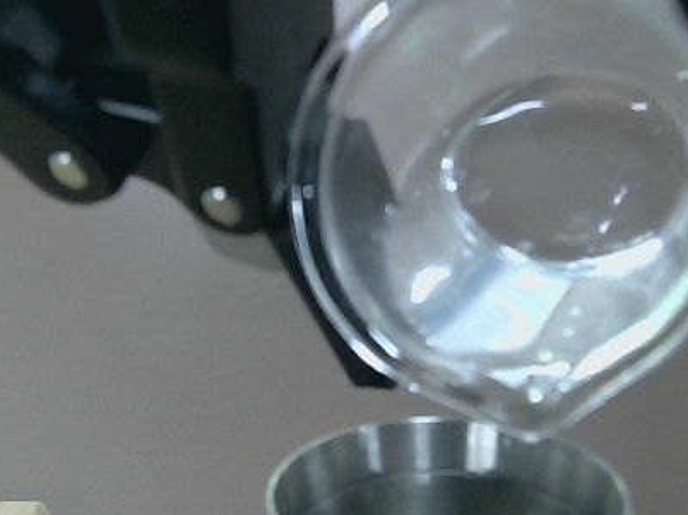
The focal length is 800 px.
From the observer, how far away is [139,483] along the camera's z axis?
0.372 metres

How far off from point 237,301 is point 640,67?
0.366 meters

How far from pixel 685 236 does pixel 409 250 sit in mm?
44

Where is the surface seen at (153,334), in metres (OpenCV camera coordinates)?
(-0.109, 0.044, 0.459)

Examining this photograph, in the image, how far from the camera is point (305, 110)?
120mm

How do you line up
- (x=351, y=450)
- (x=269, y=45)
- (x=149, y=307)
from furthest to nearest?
(x=149, y=307), (x=351, y=450), (x=269, y=45)

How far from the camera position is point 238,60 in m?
0.097

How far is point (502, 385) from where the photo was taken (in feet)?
0.419

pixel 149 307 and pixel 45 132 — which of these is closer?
pixel 45 132

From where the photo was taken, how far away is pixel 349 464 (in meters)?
0.124

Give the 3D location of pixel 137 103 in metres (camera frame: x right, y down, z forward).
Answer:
(-0.030, -0.023, 0.121)

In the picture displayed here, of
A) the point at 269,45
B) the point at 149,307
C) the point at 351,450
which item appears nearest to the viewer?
the point at 269,45

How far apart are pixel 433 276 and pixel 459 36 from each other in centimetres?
3.9

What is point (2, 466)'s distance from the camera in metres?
0.392

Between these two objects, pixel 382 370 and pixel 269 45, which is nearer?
pixel 269 45

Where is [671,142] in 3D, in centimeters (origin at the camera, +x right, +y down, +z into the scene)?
(5.3, -1.9, 12.9)

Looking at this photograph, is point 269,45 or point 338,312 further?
point 338,312

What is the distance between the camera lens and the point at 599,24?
12.8cm

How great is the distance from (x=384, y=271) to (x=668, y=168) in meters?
0.050

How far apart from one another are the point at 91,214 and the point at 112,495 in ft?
0.847

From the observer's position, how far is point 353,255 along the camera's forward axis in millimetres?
129

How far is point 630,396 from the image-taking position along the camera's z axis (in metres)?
0.376

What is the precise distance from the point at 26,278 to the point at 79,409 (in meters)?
0.140
